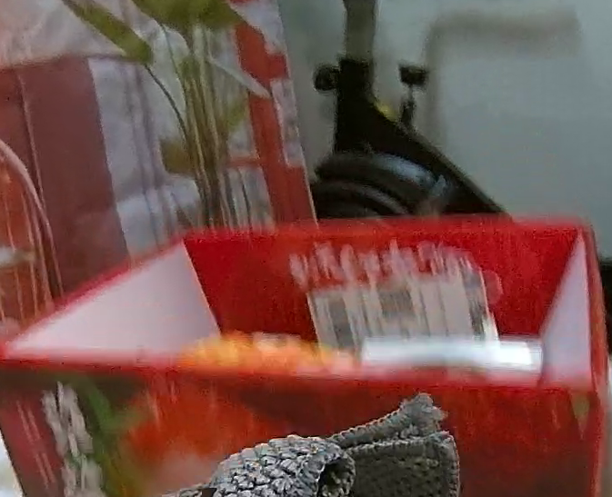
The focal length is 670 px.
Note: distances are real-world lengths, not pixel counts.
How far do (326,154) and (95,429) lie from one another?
3.390 feet

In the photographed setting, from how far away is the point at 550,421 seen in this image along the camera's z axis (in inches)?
8.76

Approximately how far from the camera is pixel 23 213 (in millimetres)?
763

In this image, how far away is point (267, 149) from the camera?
3.629 feet

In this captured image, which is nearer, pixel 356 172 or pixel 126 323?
pixel 126 323

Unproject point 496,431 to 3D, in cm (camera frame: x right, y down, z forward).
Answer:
(6.9, 6.4, 23.2)

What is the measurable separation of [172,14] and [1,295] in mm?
473

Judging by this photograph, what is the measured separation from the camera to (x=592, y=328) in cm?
26.4

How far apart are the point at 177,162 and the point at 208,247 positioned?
467 mm

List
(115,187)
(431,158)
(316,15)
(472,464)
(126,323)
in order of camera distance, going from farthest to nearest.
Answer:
(316,15)
(431,158)
(115,187)
(126,323)
(472,464)

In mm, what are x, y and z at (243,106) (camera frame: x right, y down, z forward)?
(-97, -226, 1059)

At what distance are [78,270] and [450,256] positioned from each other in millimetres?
542

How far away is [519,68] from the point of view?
4.246 ft

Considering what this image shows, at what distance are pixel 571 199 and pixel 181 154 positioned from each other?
0.782 m

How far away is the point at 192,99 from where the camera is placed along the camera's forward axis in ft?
3.212

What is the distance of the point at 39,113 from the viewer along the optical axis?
2.543 ft

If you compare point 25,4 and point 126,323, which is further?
point 25,4

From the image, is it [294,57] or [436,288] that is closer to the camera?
[436,288]

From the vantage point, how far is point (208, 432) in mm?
283

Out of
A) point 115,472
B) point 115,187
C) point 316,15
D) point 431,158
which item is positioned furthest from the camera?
point 316,15

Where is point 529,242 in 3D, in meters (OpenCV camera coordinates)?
(0.147, -0.007, 0.432)

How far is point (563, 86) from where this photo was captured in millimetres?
1251

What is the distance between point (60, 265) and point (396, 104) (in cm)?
66.5
